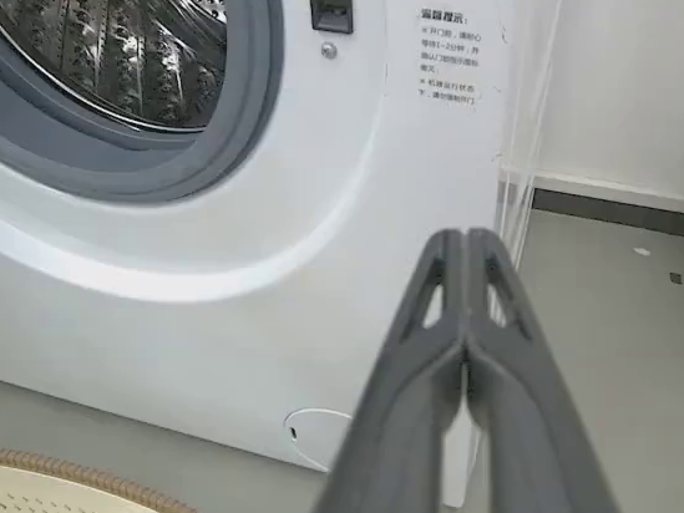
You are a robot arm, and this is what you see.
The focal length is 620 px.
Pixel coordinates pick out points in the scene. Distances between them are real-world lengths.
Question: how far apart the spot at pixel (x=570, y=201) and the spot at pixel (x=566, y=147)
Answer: 0.095 metres

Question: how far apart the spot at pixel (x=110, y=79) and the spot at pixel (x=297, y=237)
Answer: 0.375 metres

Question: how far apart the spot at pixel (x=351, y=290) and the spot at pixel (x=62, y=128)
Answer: 0.287 metres

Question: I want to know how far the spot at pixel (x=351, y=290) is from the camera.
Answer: 0.427 metres

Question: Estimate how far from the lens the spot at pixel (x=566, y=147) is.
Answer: 0.843 metres

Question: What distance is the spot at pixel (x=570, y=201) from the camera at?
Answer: 0.897 metres

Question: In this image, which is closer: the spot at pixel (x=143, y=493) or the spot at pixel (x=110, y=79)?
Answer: the spot at pixel (x=143, y=493)

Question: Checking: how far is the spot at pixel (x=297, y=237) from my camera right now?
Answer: 0.441 metres

